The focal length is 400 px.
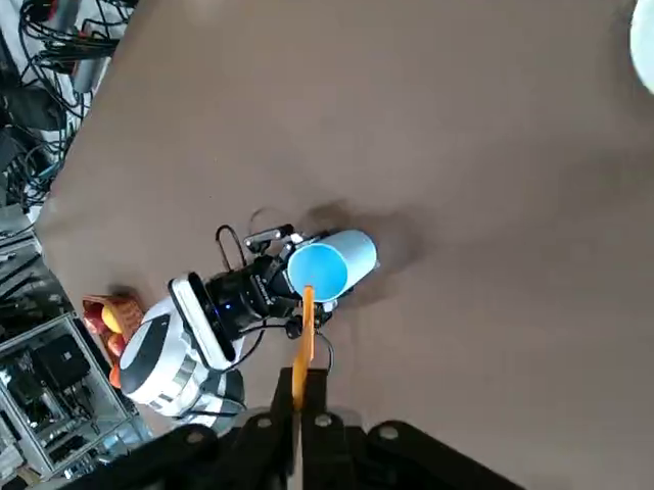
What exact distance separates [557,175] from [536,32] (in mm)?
115

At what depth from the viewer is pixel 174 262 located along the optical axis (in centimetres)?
77.7

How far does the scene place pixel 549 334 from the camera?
0.393 m

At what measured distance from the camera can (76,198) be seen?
37.06 inches

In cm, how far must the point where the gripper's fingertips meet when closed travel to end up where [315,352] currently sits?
48.1

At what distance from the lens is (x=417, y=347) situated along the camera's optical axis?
0.499 meters

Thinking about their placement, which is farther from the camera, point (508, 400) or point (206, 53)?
point (206, 53)

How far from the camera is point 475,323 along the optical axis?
437mm

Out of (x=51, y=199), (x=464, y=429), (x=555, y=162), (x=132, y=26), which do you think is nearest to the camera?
(x=555, y=162)

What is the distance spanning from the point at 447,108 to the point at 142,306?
0.854 m

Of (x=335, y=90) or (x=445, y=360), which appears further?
(x=445, y=360)

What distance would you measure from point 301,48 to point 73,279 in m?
1.093

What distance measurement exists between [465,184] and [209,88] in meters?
0.368

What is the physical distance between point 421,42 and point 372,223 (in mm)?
195

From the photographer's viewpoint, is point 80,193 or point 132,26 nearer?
point 132,26

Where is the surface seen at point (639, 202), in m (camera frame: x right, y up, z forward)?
(0.246, 0.035, 0.310)

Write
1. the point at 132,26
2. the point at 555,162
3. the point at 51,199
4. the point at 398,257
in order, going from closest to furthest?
the point at 555,162, the point at 398,257, the point at 132,26, the point at 51,199

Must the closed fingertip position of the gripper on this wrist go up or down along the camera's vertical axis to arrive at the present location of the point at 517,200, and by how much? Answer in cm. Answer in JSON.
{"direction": "up", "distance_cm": 9.7}

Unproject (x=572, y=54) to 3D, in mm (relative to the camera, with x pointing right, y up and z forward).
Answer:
(187, 147, 300)

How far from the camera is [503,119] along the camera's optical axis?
0.345m

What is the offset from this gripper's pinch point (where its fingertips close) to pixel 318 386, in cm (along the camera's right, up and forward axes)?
(0.5, 0.7, -2.2)

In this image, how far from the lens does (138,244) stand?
0.840 m

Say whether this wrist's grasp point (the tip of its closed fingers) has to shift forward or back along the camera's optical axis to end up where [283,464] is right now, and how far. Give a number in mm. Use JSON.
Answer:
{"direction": "back", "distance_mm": 44}

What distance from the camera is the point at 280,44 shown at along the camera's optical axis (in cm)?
44.8

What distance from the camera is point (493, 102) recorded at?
1.129 feet

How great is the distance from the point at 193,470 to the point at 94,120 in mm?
835

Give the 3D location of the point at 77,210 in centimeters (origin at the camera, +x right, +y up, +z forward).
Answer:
(-61.8, 8.8, 96.6)
